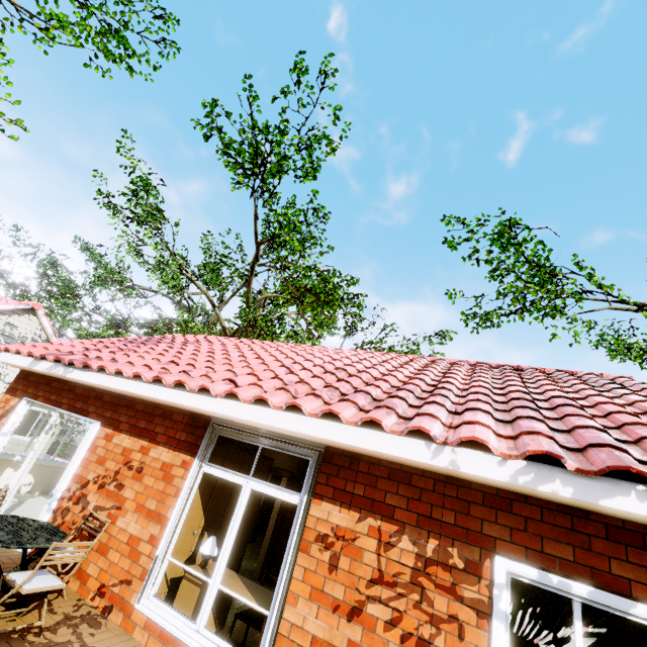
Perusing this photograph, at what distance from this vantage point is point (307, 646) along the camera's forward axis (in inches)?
130

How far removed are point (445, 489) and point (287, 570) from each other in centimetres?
201

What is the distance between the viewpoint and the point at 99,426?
602 centimetres

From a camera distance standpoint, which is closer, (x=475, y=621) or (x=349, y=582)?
(x=475, y=621)

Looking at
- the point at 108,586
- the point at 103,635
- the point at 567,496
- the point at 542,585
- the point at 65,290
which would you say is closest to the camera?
the point at 567,496

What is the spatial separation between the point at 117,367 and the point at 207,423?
216cm

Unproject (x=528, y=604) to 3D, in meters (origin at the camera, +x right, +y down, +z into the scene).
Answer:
(1.89, 2.59, 2.98)

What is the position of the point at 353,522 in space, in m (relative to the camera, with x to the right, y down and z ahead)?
(0.34, 2.28, 3.71)

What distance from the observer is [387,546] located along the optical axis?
3.47 m

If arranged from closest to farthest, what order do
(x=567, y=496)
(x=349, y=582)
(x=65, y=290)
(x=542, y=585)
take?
(x=567, y=496) < (x=542, y=585) < (x=349, y=582) < (x=65, y=290)

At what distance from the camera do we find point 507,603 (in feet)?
9.62

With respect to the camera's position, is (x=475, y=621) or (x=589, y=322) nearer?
(x=475, y=621)

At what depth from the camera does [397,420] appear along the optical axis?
149 inches

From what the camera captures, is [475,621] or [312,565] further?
[312,565]

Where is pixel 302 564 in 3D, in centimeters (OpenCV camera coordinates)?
(-24, 274, 368)

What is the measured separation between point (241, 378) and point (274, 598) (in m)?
2.82

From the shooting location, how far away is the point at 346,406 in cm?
393

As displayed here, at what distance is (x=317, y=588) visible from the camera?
3514mm

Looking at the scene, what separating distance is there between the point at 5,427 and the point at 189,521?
5446 millimetres

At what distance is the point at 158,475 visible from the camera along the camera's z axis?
500cm

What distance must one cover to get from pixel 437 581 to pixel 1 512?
25.1 feet

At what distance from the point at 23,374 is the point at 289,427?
26.3ft

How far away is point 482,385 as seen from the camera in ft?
17.4
